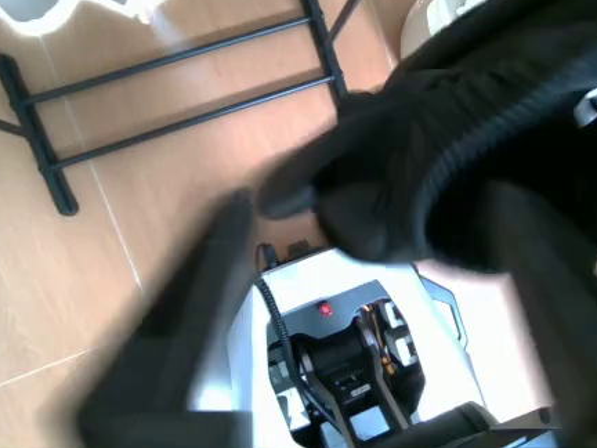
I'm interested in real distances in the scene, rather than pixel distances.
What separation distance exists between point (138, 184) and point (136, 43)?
346mm

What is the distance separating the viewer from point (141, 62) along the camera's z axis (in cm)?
113.7

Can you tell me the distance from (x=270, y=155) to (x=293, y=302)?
0.424 meters

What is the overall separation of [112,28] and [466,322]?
1.225 meters

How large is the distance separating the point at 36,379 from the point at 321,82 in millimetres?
1014

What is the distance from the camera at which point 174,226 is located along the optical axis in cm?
117.3

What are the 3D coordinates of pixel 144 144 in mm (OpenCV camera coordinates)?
(-379, -199, 1153)

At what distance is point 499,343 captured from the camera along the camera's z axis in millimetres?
1313

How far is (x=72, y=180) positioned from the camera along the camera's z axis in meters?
1.135

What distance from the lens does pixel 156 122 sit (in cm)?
115.4

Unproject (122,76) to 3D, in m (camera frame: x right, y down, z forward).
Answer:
(-0.427, -0.360, 1.133)

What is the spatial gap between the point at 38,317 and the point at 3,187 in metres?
0.318

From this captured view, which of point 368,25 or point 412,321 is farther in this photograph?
point 368,25

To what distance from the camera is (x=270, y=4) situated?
1173mm

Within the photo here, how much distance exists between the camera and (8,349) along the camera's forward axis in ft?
3.686

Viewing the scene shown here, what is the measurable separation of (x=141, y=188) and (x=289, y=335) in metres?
0.529

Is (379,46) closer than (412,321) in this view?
No

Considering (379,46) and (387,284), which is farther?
(379,46)

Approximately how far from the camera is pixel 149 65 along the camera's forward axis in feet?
3.734

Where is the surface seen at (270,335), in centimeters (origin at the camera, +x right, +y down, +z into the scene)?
(-5.7, 23.0, 95.2)

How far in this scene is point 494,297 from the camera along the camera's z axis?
1304 mm
